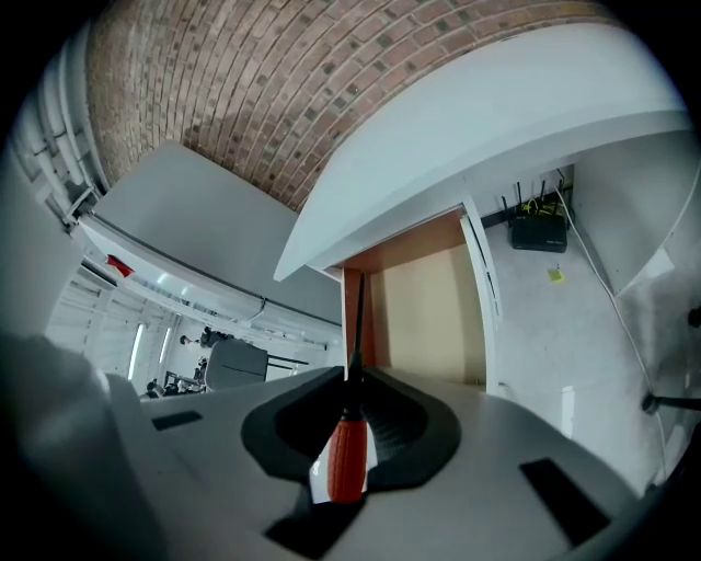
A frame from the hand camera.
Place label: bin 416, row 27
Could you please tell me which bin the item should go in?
Bin 416
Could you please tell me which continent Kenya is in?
Africa
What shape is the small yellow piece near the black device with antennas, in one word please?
Square
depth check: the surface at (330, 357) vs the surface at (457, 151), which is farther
surface at (330, 357)
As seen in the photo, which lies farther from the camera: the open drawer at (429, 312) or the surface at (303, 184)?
surface at (303, 184)
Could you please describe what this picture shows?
A gripper holds a screwdriver with a red handle in front of an open, empty drawer in a white desk, with a brick-patterned surface and a black router in view.
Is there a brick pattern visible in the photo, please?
Yes, there is a brick pattern at the top of the photo.
